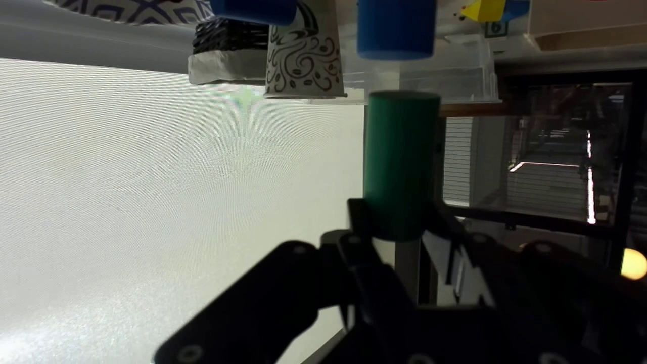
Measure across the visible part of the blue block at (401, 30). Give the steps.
True span ≈ 2.9 cm
Edges: (357, 30), (434, 30)
Apparent span = 434 - 357 = 77 px
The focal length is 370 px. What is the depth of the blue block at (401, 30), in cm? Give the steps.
Distance = focal length · true span / apparent span = 370 · 2.9 / 77 = 13.9 cm
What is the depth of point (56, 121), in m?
0.544
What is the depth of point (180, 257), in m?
0.732
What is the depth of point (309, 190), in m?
1.011
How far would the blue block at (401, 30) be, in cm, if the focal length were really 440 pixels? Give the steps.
Distance = focal length · true span / apparent span = 440 · 2.9 / 77 = 16.6 cm
